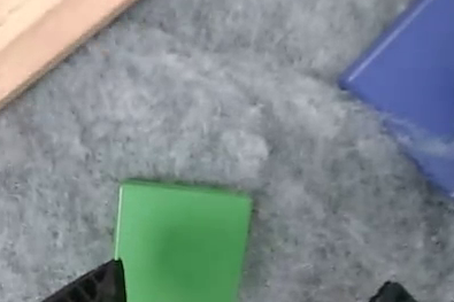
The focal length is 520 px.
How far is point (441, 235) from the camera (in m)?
0.149
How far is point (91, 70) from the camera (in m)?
0.139
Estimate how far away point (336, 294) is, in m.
0.153
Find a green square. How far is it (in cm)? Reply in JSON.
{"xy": [181, 248], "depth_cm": 14.3}
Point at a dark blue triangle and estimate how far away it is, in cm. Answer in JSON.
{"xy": [431, 75], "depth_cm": 13.5}
